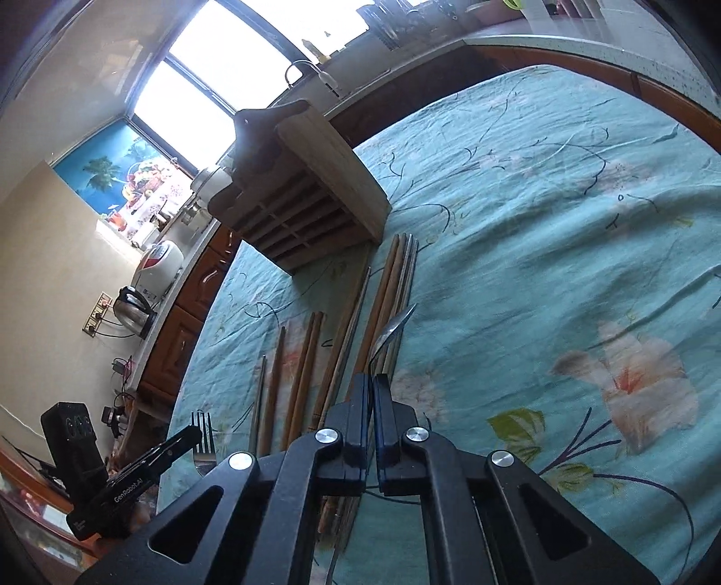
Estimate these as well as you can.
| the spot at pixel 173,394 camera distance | 0.854 m |
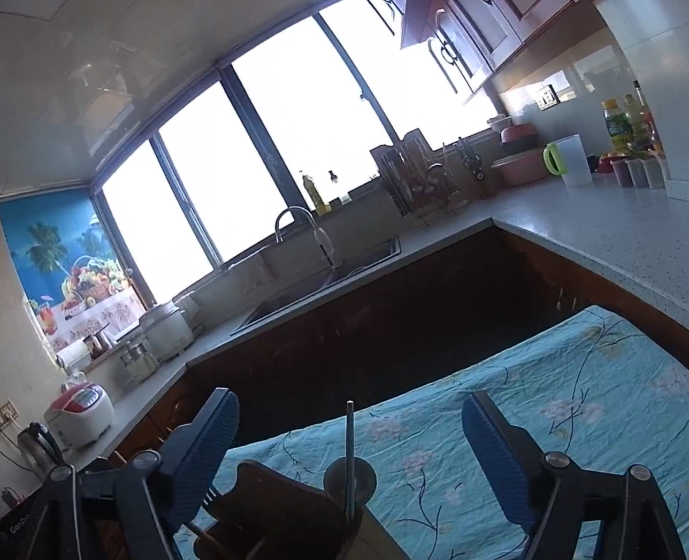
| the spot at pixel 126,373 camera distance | 1.520 m |
